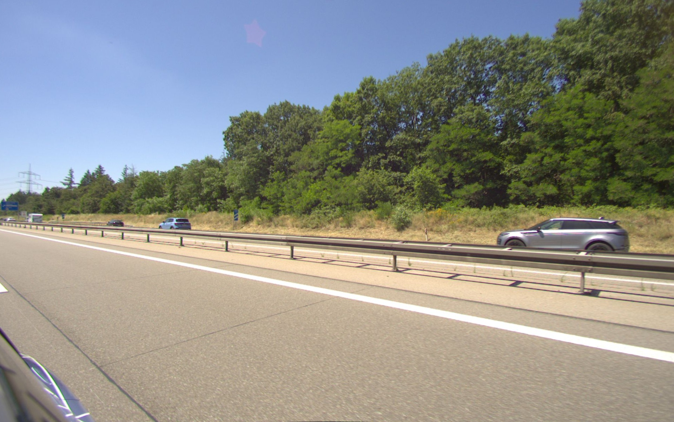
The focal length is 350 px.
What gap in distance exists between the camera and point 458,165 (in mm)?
40981

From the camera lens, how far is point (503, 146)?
128 ft

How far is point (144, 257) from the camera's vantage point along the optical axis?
1242cm

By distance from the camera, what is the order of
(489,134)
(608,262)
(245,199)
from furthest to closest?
1. (245,199)
2. (489,134)
3. (608,262)

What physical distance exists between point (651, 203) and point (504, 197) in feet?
45.0

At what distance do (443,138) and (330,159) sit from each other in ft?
53.8

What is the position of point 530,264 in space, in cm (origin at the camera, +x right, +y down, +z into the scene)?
(375, 100, 662)

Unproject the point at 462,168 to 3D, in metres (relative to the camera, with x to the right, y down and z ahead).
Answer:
(14.96, -4.54, 40.14)

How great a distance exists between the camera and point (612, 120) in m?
30.0

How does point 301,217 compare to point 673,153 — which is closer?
point 673,153

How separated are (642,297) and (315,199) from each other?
36.3m

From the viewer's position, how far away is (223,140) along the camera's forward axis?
244 ft

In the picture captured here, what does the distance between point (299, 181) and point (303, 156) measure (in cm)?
368

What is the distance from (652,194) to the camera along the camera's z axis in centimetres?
2666

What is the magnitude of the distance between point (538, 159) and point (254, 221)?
111ft

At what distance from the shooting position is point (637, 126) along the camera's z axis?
2652 cm

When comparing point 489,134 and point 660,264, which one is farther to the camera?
point 489,134

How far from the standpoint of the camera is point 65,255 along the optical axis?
44.1 ft

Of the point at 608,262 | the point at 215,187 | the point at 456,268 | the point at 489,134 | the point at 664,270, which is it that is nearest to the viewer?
the point at 664,270

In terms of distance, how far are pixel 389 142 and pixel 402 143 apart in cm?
186

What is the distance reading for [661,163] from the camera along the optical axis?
94.4 ft

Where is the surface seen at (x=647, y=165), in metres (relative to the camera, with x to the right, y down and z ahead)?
(24.58, -3.31, 27.24)

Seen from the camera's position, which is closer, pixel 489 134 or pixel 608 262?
pixel 608 262
